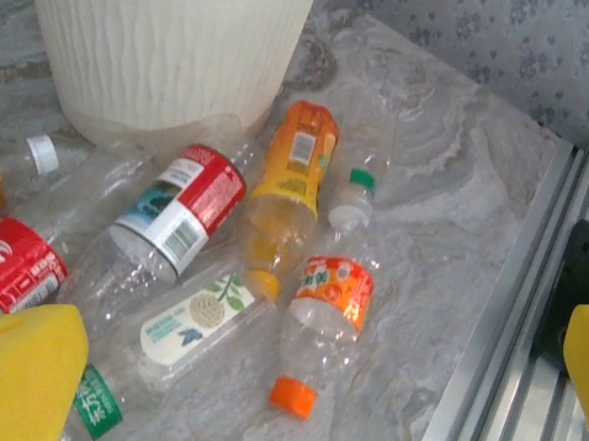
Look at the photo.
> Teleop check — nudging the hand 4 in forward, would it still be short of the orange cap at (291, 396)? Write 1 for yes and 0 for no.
1
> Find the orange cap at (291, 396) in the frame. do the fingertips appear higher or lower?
higher
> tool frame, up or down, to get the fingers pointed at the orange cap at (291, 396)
down
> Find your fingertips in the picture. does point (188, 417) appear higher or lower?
lower
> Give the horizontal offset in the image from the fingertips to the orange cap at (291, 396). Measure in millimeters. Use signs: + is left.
21
